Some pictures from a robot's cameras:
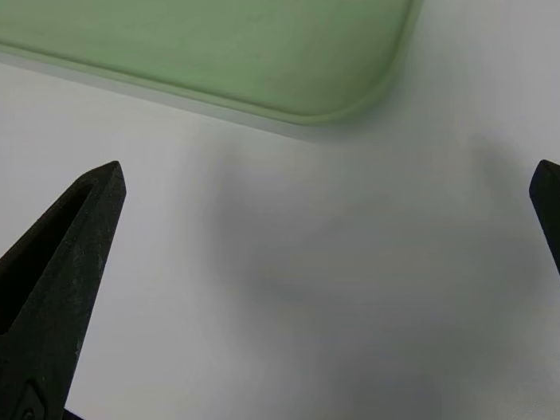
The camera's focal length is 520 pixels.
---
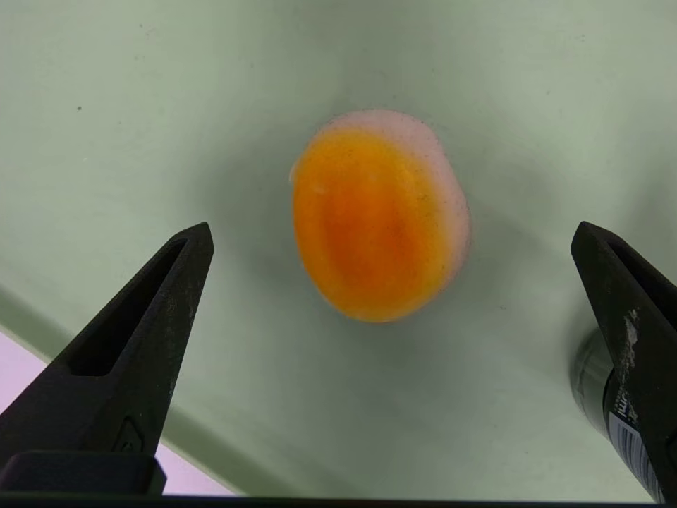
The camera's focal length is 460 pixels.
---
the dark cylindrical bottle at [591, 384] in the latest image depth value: 6.0 inches.
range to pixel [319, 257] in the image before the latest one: 7.6 inches.
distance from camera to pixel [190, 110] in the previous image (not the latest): 8.7 inches.
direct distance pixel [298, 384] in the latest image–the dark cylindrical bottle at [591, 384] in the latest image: 4.1 inches.
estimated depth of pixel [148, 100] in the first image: 9.0 inches.
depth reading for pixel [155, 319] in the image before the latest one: 8.5 inches.
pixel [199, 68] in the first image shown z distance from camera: 8.7 inches.
